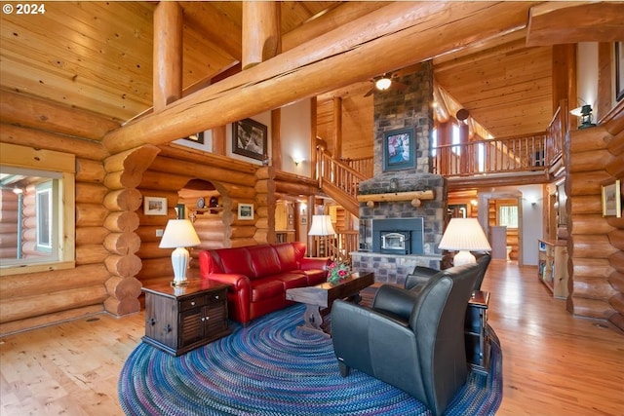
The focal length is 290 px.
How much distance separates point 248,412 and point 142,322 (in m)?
2.39

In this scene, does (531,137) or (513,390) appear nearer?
(513,390)

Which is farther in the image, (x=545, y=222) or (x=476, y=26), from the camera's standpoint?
(x=545, y=222)

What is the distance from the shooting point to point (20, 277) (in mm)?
3316

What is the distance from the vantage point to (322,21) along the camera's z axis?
3.19 m

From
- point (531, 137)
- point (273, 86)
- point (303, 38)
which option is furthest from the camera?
point (531, 137)

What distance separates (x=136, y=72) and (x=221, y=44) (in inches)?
43.9

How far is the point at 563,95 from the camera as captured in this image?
6266 mm

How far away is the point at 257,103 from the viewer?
2.56 metres

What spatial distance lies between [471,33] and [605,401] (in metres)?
2.67

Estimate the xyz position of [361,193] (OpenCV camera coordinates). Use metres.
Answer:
(1.16, -0.34, 6.70)

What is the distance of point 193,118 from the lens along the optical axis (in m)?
2.92

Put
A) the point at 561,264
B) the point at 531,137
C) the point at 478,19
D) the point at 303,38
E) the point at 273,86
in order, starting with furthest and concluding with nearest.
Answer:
1. the point at 531,137
2. the point at 561,264
3. the point at 303,38
4. the point at 273,86
5. the point at 478,19

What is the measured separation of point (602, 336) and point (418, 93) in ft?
16.7

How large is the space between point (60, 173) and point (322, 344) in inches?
150

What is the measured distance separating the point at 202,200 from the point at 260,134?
2.68 metres

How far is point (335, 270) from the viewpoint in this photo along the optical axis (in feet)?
11.6

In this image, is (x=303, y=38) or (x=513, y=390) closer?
(x=513, y=390)

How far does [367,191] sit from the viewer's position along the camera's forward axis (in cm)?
662

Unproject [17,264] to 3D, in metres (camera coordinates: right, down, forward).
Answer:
(-3.42, 0.66, 3.31)

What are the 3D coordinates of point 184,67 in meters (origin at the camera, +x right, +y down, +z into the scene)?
(-1.79, -1.97, 4.01)

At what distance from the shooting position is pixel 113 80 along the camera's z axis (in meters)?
3.50

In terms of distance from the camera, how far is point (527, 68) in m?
6.84
